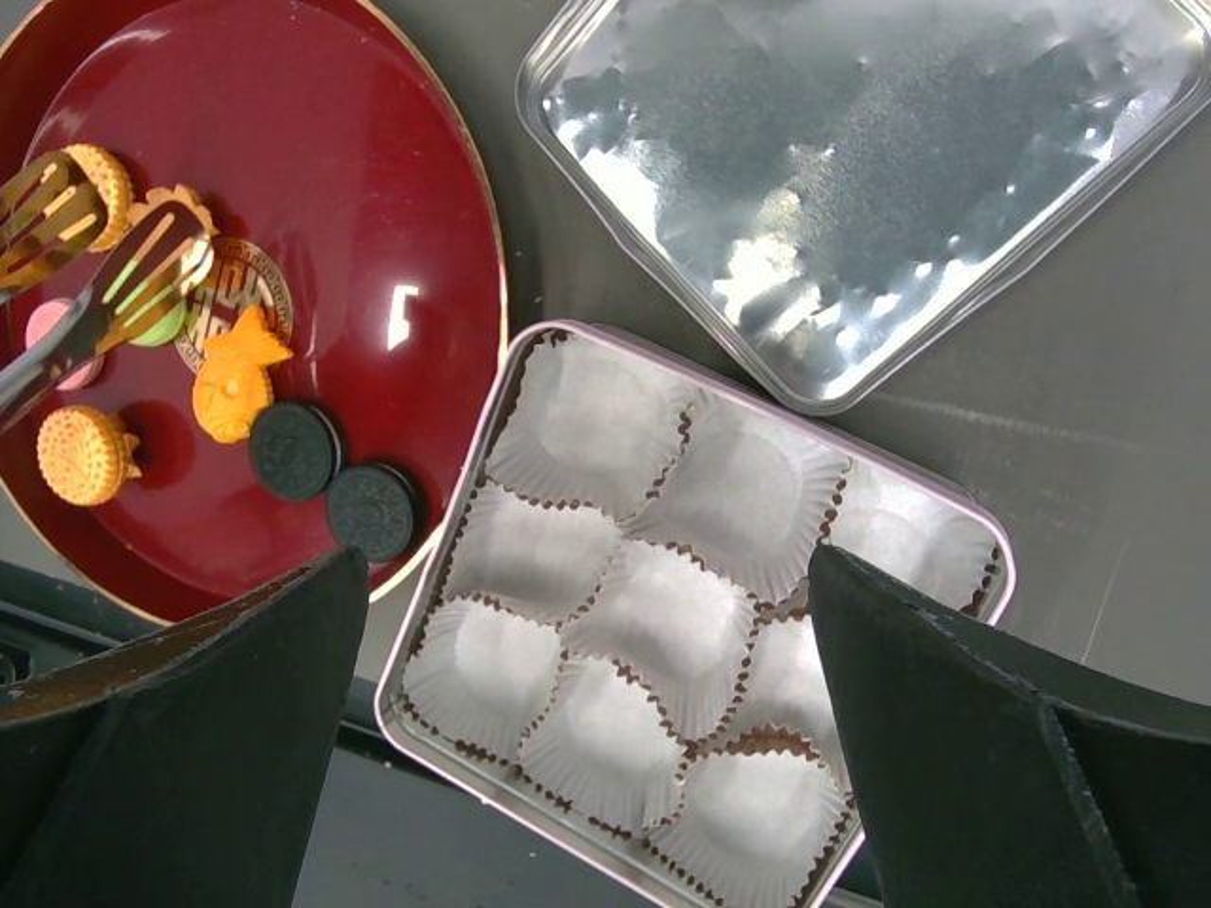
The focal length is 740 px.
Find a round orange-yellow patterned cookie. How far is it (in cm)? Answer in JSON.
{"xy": [86, 449], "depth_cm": 34.8}
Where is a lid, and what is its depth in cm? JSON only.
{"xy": [829, 171], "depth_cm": 27.2}
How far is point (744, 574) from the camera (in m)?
0.27
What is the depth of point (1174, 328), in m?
0.25
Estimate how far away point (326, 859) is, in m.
0.38
